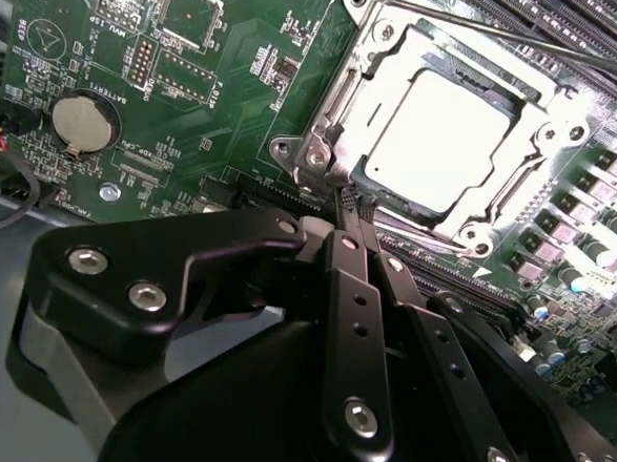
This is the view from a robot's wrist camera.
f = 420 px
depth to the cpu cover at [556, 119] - 147 mm
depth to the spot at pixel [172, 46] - 139 mm
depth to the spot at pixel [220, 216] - 104 mm
